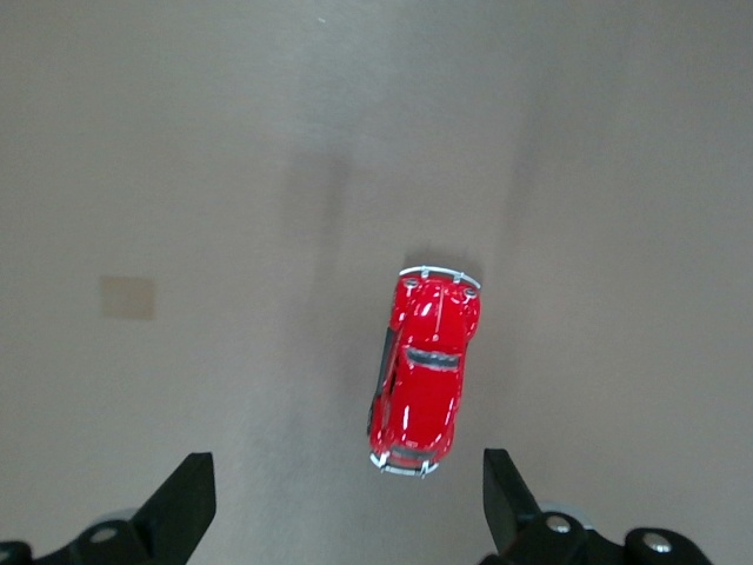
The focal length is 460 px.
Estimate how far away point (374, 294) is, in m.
0.25
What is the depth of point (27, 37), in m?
0.22
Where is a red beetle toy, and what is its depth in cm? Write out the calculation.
Location: (438, 300)
Edges: (401, 474), (444, 269)
Span in pixels = √((444 - 401)² + (474 - 269)²) = 209 px
Real span ≈ 11.7 cm
Distance = focal length · real span / span in pixels = 460 · 11.7 / 209 = 25.8 cm
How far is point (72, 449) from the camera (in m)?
0.26
